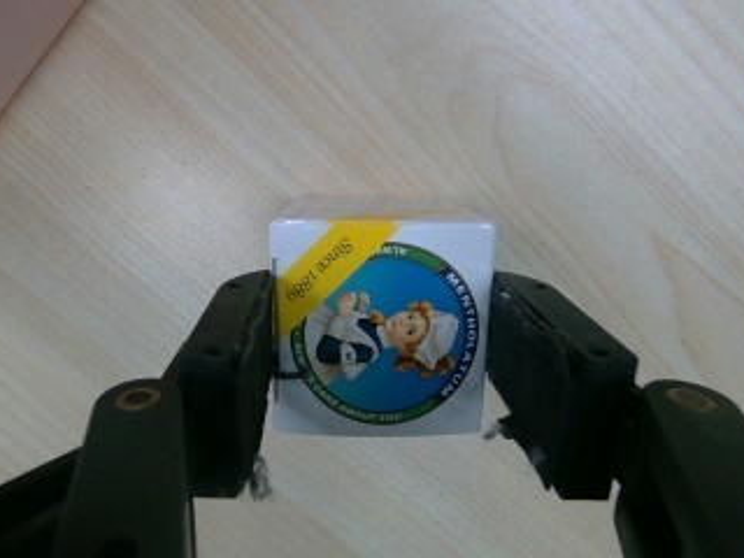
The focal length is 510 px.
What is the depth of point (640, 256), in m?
0.160
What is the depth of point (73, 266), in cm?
16.4
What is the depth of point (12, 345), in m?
0.170
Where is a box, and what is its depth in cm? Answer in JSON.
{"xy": [382, 261], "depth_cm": 8.4}
